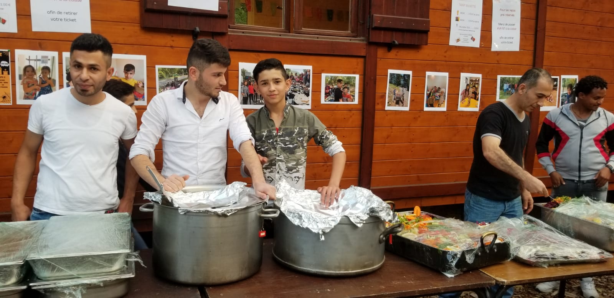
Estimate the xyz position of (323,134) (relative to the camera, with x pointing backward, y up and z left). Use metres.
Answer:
(-2.92, 0.09, -0.11)

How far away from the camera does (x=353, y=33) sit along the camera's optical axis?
13.6 ft

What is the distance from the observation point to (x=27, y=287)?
1.59 metres

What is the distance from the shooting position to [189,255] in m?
1.76

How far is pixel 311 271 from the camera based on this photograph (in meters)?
1.94

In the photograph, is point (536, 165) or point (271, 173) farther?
point (536, 165)

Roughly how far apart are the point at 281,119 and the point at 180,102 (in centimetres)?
68

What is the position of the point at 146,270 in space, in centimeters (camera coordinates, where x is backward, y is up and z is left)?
(-201, -54, 71)

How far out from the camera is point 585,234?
2664 millimetres

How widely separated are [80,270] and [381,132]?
3.16 m

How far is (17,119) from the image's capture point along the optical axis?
3152mm

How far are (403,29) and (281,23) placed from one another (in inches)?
45.1

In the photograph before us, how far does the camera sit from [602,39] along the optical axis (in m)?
5.26

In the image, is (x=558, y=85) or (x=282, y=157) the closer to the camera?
(x=282, y=157)

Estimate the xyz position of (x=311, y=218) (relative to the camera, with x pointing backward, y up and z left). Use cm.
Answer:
(-188, -29, -2)

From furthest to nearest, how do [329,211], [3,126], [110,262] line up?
1. [3,126]
2. [329,211]
3. [110,262]

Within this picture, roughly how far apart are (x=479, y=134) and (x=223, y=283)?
211 centimetres

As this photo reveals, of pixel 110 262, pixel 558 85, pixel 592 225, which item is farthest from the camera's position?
pixel 558 85

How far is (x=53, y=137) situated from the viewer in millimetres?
2146

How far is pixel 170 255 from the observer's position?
1.80m

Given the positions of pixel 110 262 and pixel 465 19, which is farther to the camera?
pixel 465 19

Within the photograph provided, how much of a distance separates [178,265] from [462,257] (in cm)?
126

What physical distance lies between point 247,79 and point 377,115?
51.4 inches
